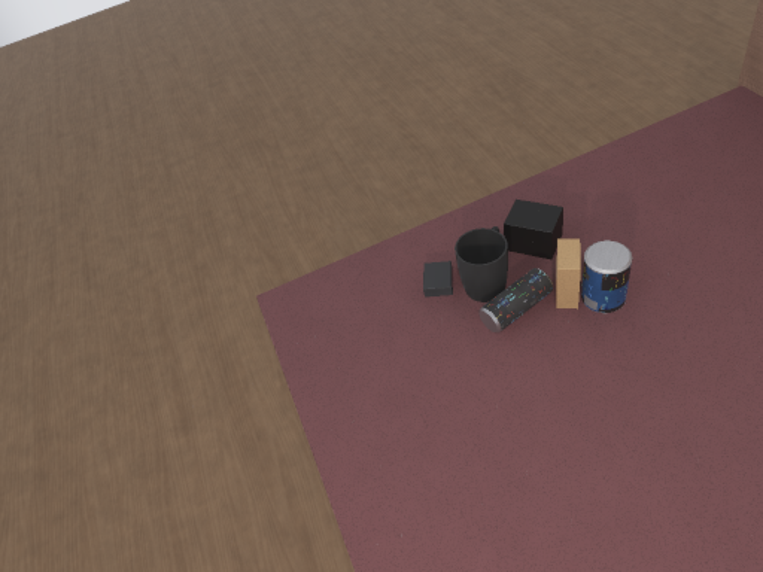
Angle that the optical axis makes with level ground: 47 deg
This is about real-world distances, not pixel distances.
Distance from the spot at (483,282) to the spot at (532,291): 8.5 cm
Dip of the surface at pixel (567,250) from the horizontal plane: 0 deg
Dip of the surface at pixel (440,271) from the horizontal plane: 0 deg
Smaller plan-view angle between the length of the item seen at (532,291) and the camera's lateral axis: 37 deg
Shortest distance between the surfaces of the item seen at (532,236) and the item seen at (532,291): 6.3 cm
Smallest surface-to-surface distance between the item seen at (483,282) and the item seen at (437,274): 1.9 cm
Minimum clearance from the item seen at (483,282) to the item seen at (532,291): 1.2 cm
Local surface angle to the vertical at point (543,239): 1 deg
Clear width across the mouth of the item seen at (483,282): 8.5 cm
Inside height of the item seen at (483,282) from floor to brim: 10.5 cm
